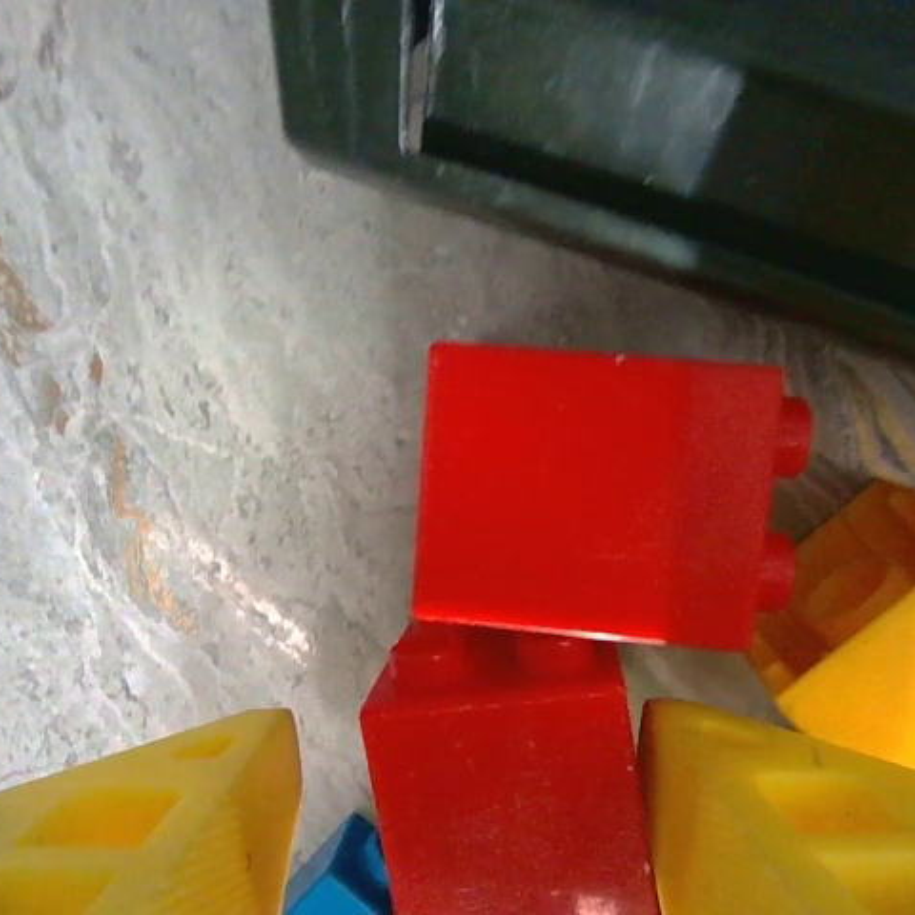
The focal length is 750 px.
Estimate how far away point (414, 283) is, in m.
0.112
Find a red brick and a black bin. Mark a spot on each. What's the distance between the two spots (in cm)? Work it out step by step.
Red brick: pixel (498, 839), depth ≈ 8.4 cm
Black bin: pixel (708, 134), depth ≈ 6.9 cm
Offset in the image plane ≈ 7.6 cm
Depth offset = 8.4 - 6.9 = 1.5 cm
Total distance = √(offset in the image plane² + depth offset²) = √(7.6² + 1.5²) = 7.7 cm
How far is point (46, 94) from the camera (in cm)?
11.6
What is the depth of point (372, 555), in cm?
11.8
